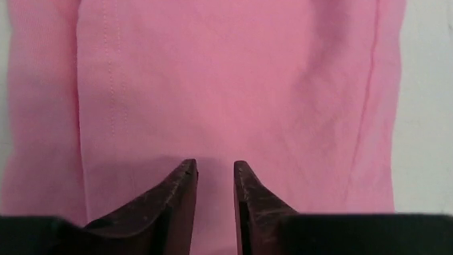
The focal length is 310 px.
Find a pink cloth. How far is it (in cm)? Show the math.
Pixel: (218, 51)
Edge pixels: (11, 120), (391, 133)
Apparent span = √((391 − 11)² + (133 − 120)²) = 380 px
Actual span ≈ 21.9 cm
Depth = focal length × actual span ÷ apparent span = 310 × 21.9 ÷ 380 = 17.9 cm
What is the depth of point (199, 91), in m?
0.17
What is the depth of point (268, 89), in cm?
18.2
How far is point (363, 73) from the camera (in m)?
0.19
